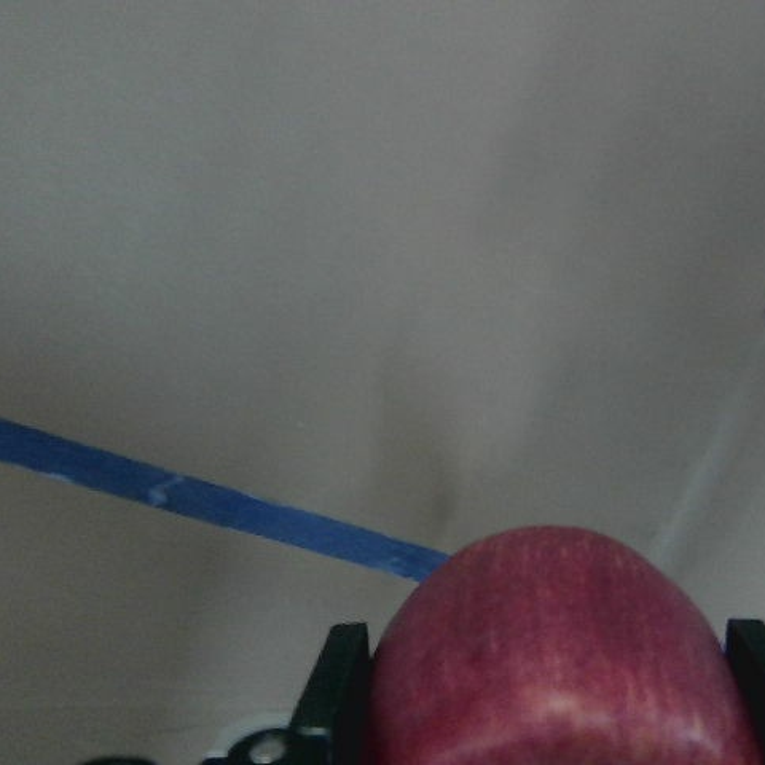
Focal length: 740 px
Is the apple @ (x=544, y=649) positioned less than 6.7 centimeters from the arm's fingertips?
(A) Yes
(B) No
A
